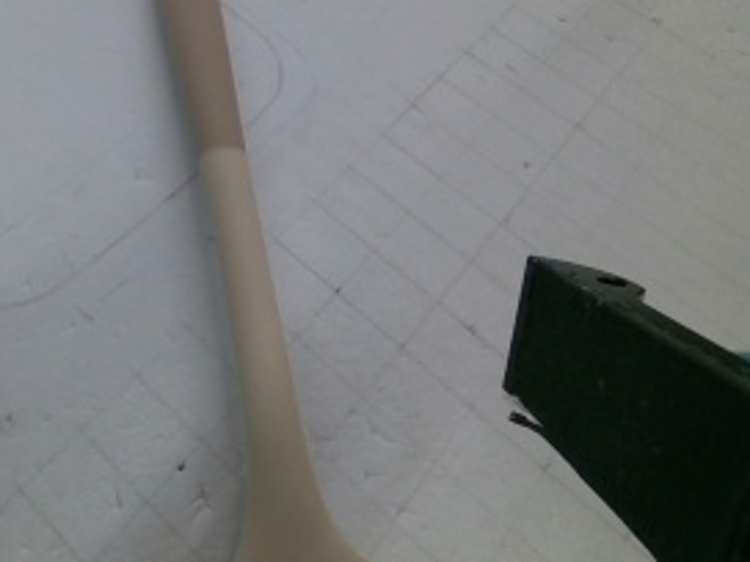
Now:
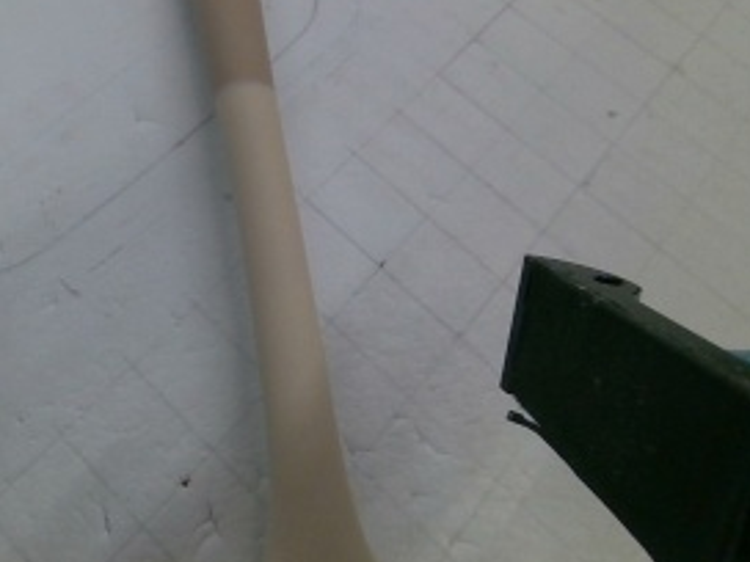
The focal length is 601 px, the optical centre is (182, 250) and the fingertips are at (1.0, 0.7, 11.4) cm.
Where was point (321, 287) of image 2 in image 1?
[288, 310]
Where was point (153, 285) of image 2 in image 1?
[152, 310]
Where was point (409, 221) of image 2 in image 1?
[360, 255]
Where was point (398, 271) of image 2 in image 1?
[351, 296]
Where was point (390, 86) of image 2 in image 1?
[342, 146]
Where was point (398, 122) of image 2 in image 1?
[350, 175]
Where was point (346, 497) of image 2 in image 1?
[311, 477]
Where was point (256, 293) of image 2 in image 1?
[235, 315]
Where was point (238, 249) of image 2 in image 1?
[220, 280]
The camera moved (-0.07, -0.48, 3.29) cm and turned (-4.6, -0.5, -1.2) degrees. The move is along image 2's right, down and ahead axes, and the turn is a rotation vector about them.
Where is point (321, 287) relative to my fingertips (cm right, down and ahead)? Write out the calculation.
Match in image 1: (288, 310)
Lens distortion: small
Without the rotation = (288, 310) rotated by (4.6, 0.5, 1.2) degrees = (292, 264)
Disparity in x = 292 - 321 = -29 px
Pixels from centre = 292 - 182 = 110 px
Depth = (focal length * move right - pixels from centre * move ahead) / disparity = (601 * (-0.07) - 110 * 3.29) / (-29) = (-42.07 - 361.9) / (-29) = -403.97 / (-29) = 13.9 cm
Right of the camera = (x - centre x) * depth / focal length = (321 - 182) * 13.9 / 601 = 3.2 cm
Down from the camera = (y - centre y) * depth / focal length = (287 - 250) * 13.9 / 601 = 0.9 cm
Offset = (right, down, depth) - fingertips = (3.2, 0.9, 13.9) - (1.0, 0.7, 11.4) = (2.2, 0.2, 2.5) cm
Between the fingers? no
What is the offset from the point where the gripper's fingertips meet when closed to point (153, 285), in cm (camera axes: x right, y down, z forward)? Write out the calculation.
Match in image 1: (152, 310)
Lens distortion: small
Without the rotation = (152, 310) rotated by (4.6, 0.5, 1.2) degrees = (157, 261)
Disparity in y = 261 - 285 = -24 px
Pixels from centre = 261 - 250 = 11 px
Depth = (focal length * move down - pixels from centre * move ahead) / disparity = (601 * (-0.48) - 11 * 3.29) / (-24) = (-288.48 - 36.19) / (-24) = -324.67 / (-24) = 13.5 cm
Right of the camera = (x - centre x) * depth / focal length = (153 - 182) * 13.5 / 601 = -0.7 cm
Down from the camera = (y - centre y) * depth / focal length = (285 - 250) * 13.5 / 601 = 0.8 cm
Offset = (right, down, depth) - fingertips = (-0.7, 0.8, 13.5) - (1.0, 0.7, 11.4) = (-1.7, 0.1, 2.1) cm
Between the fingers? no
